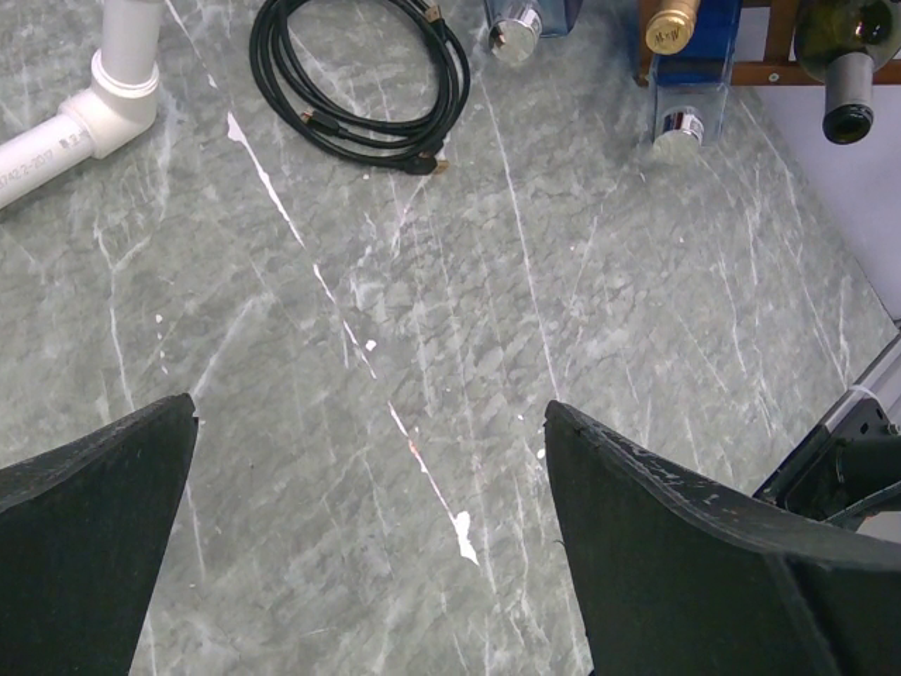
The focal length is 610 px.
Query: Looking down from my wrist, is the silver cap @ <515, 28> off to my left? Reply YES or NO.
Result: NO.
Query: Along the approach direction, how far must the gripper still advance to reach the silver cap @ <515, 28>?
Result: About 346 mm.
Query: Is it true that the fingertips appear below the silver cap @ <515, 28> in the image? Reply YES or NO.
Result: YES.
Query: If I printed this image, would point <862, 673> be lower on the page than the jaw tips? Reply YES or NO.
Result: YES.
